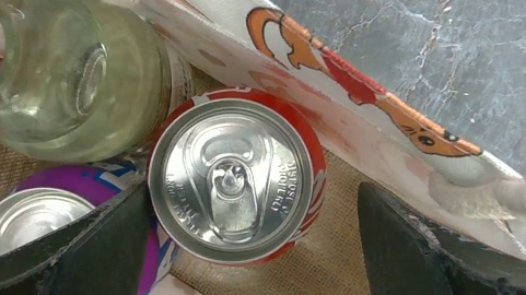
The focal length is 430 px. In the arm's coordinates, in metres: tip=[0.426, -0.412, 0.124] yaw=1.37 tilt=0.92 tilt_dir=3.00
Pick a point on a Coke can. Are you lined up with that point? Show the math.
Coke can: at (236, 168)
Going straight down, the gripper lands at: (252, 190)
Offset right in the image ≈ -0.005 m
Offset up in the image ≈ 0.008 m
Image right, in the arm's axes = (cos(yaw), sin(yaw)) = (cos(1.37), sin(1.37)) = (0.199, 0.980)
Image up, in the arm's axes = (-sin(yaw), cos(yaw)) = (-0.980, 0.199)
Move = offset right × image right + offset up × image up = -0.005 × (0.199, 0.980) + 0.008 × (-0.980, 0.199) = (-0.009, -0.003) m
Goal = tip + move = (0.426, -0.412) + (-0.009, -0.003) = (0.417, -0.415) m
Distance to move = √((-0.009)² + (-0.003)²) = 0.009 m
Lined up (within 0.02 m)? 0.009 < 0.02, so yes
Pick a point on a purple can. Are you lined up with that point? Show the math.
Purple can: at (97, 180)
Going straight down, the gripper lands at: (252, 190)
Offset right in the image ≈ -0.056 m
Offset up in the image ≈ 0.003 m
Image right, in the arm's axes = (cos(yaw), sin(yaw)) = (cos(1.37), sin(1.37)) = (0.199, 0.980)
Image up, in the arm's axes = (-sin(yaw), cos(yaw)) = (-0.980, 0.199)
Move = offset right × image right + offset up × image up = -0.056 × (0.199, 0.980) + 0.003 × (-0.980, 0.199) = (-0.014, -0.054) m
Goal = tip + move = (0.426, -0.412) + (-0.014, -0.054) = (0.412, -0.466) m
Distance to move = √((-0.014)² + (-0.054)²) = 0.056 m
Lined up (within 0.02 m)? 0.056 ≥ 0.02, so no
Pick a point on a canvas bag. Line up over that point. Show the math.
Canvas bag: at (212, 19)
Going straight down, the gripper lands at: (252, 190)
Offset right in the image ≈ -0.008 m
Offset up in the image ≈ 0.051 m
Image right, in the arm's axes = (cos(yaw), sin(yaw)) = (cos(1.37), sin(1.37)) = (0.199, 0.980)
Image up, in the arm's axes = (-sin(yaw), cos(yaw)) = (-0.980, 0.199)
Move = offset right × image right + offset up × image up = -0.008 × (0.199, 0.980) + 0.051 × (-0.980, 0.199) = (-0.052, 0.002) m
Goal = tip + move = (0.426, -0.412) + (-0.052, 0.002) = (0.374, -0.410) m
Distance to move = √((-0.052)² + 0.002²) = 0.052 m
Lined up already (within 0.02 m)? 0.052 ≥ 0.02, so no
